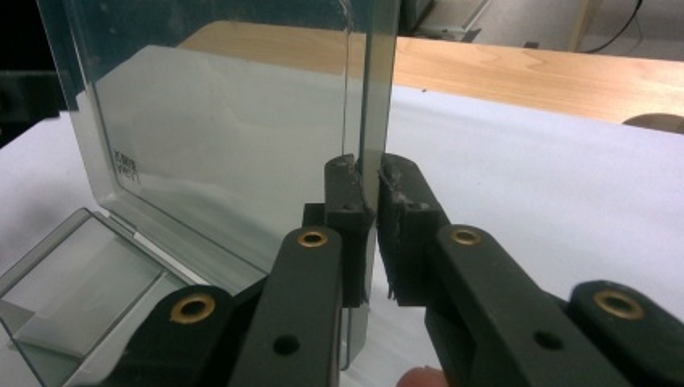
- please estimate depth for the point at (646, 136)
- In this image, the depth of the point at (646, 136) is roughly 19.6 cm.
- Which lies at a shorter distance from the camera: the point at (470, 271) or the point at (633, 268)?
- Weighing the point at (470, 271) against the point at (633, 268) for camera distance, the nearer is the point at (470, 271).
- In the actual world, the point at (320, 303) is how far from the point at (646, 136)?
- The straight-line distance between the point at (320, 303) and the point at (646, 136) is 22.9 cm.
